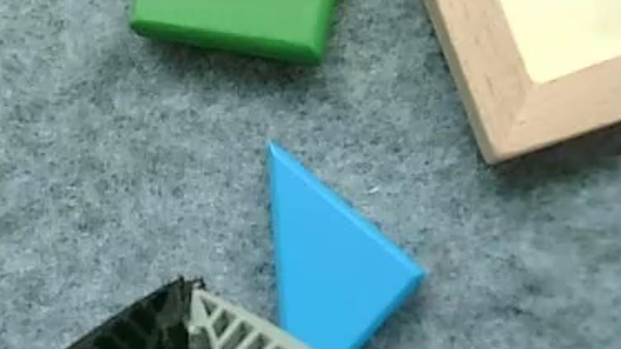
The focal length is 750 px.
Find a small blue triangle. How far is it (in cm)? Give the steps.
Position in the image: (344, 276)
Edge pixels: (278, 292), (350, 207)
Size in the image = √((350 − 278)² + (292 − 207)²) = 111 px
True size ≈ 1.9 cm
Distance = focal length × true size / size in the image = 750 × 1.9 / 111 = 12.8 cm
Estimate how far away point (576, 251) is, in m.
0.13
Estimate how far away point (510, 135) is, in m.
0.12
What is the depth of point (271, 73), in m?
0.14
